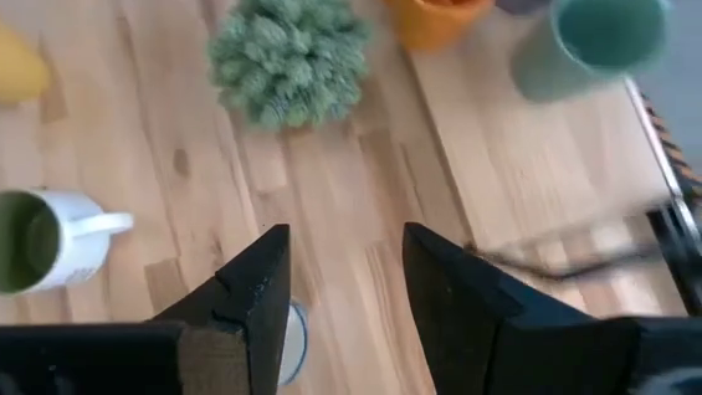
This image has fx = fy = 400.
Operator: To bring the green mug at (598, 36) into the middle of the view after focusing on the white handle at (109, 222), should I tell the operator to pan left or right? Answer in JSON.
Robot: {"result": "right"}
Operator: After turning the printed photo 180 degrees, which side of the white handle is the green mug on, left or right? Answer in JSON.
Robot: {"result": "left"}
Operator: Turn the image a quarter turn anticlockwise: which of the green mug or the white handle is then nearer the right-hand edge? Answer in JSON.
Robot: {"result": "the white handle"}
